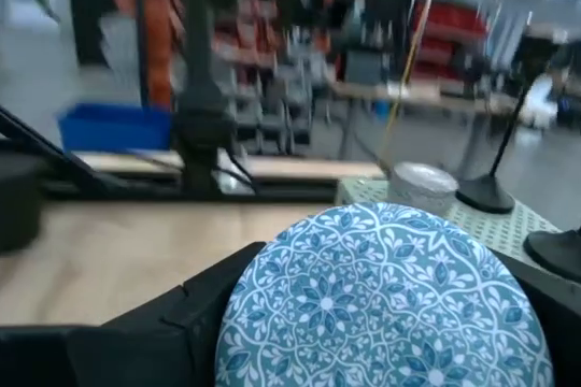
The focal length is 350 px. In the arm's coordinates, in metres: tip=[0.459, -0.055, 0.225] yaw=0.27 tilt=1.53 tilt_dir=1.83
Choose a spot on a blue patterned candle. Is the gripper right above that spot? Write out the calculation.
Blue patterned candle: pixel (384, 296)
Where the gripper would land: below the picture
Gap right in the picture: about -0.002 m
Gap up in the picture: about -0.040 m (as if seen from straight overhead; perspective puts the point's pixel above the landing spot)
Picture right, in the arm's axes = (cos(yaw), sin(yaw)) = (cos(0.27), sin(0.27)) = (0.964, 0.267)
Picture up, in the arm's axes = (-sin(yaw), cos(yaw)) = (-0.267, 0.964)
Move = gap right * picture right + gap up * picture up = -0.002 * (0.964, 0.267) + (-0.040) * (-0.267, 0.964) = (0.009, -0.039) m
Target = tip + move = (0.459, -0.055) + (0.009, -0.039) = (0.468, -0.094) m
Distance to move = sqrt(0.009^2 + (-0.039)^2) = 0.040 m
Lined up (within 0.02 m)? 0.040 >= 0.02, so no
